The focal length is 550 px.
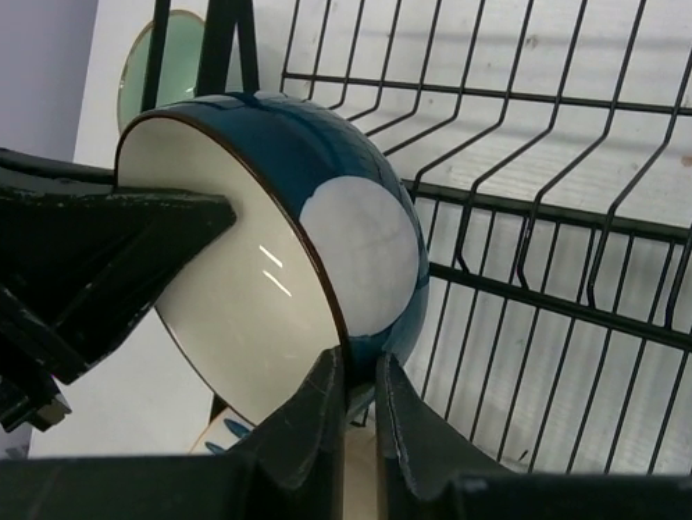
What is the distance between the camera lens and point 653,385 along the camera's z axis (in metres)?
0.26

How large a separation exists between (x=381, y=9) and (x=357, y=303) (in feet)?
0.97

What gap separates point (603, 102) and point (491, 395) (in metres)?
0.17

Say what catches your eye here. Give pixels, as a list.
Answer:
- green bowl [167, 60]

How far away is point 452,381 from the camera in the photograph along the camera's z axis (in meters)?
0.33

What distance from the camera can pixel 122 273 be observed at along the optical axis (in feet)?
0.62

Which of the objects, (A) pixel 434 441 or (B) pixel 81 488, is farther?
(A) pixel 434 441

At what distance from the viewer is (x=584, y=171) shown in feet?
0.95

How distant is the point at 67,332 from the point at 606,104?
26.9 centimetres

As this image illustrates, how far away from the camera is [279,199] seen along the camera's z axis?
0.430ft

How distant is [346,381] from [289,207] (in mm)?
45

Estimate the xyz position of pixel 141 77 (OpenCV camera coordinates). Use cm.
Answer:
(-14.7, -13.1, 40.7)

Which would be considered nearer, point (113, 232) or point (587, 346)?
point (113, 232)

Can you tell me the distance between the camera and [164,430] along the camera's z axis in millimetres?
506

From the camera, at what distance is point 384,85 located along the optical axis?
14.07 inches

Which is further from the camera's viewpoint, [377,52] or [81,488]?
[377,52]

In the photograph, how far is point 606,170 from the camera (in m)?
0.28

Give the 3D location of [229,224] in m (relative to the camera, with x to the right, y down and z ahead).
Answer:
(-0.043, -0.013, 0.208)
